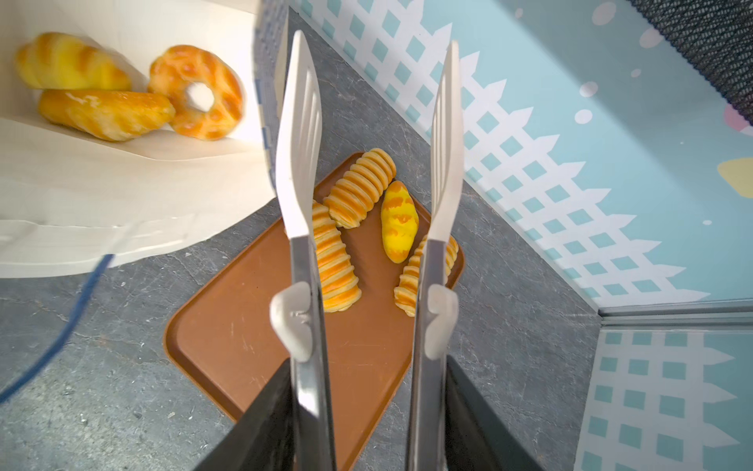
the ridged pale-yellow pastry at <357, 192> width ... 6.5 cm
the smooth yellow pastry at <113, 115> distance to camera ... 28.3 cm
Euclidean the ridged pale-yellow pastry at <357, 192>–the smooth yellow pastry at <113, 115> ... 28.7 cm
